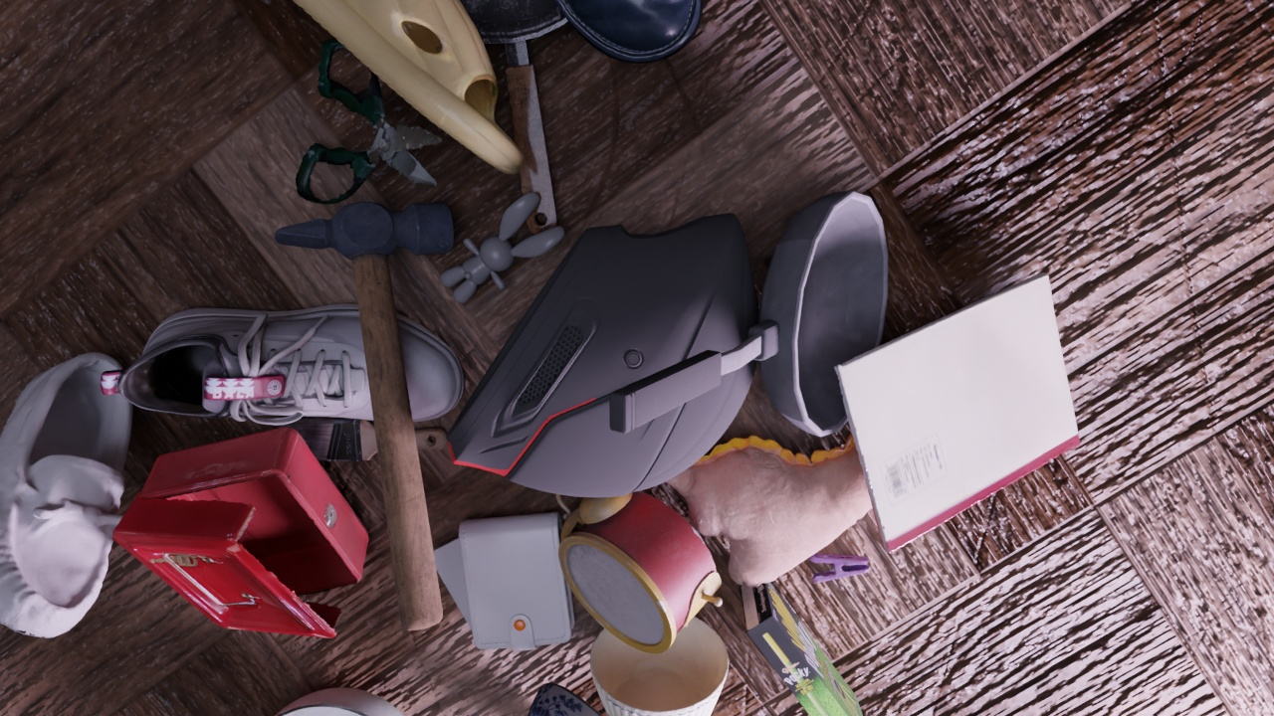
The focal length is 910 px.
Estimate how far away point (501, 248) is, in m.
0.711
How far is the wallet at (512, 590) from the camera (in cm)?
79.2
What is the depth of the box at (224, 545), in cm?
73.5
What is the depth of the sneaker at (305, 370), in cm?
71.3
